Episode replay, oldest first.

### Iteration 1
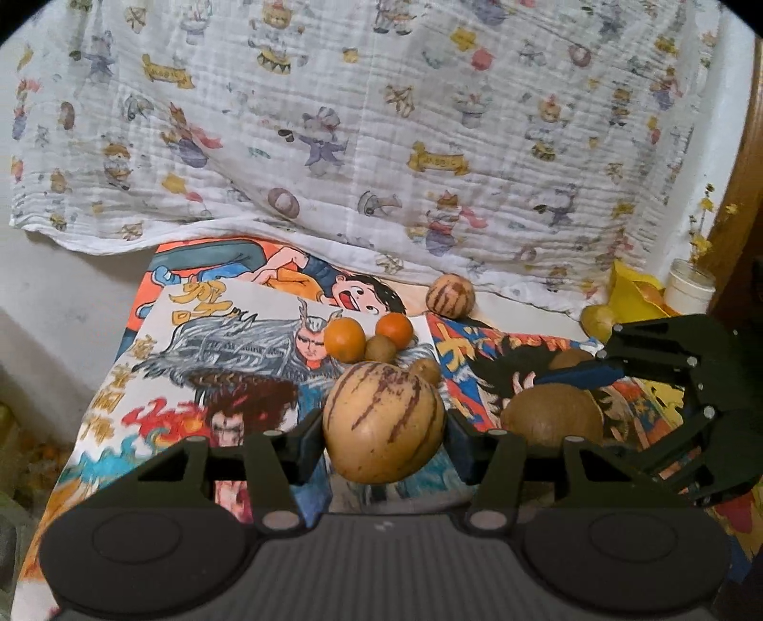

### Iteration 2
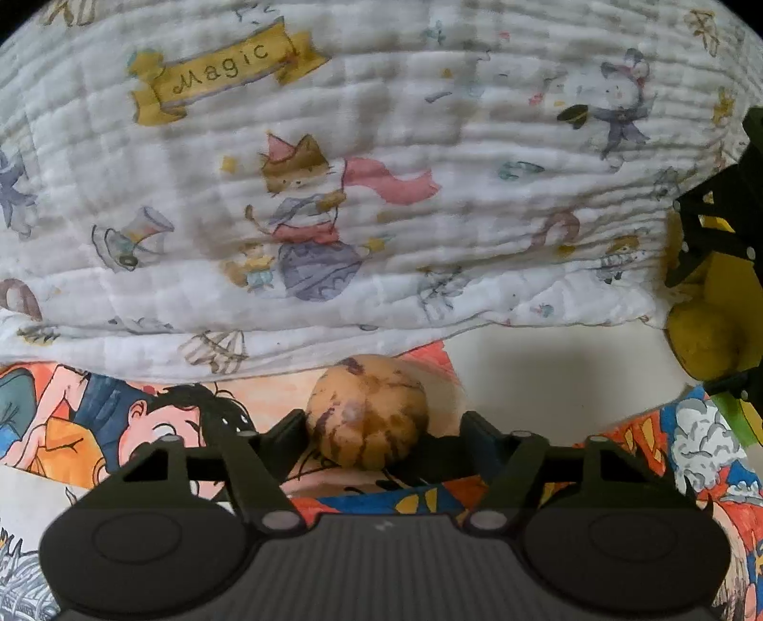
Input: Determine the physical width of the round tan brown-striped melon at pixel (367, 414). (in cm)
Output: 4.9 cm
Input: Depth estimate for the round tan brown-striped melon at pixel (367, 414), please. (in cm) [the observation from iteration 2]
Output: 12.8 cm
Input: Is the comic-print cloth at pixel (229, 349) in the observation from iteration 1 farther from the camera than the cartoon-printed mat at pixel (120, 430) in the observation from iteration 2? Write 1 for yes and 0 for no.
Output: 1
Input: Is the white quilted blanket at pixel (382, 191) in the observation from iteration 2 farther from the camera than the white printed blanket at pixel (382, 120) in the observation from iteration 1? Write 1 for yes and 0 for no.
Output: 0
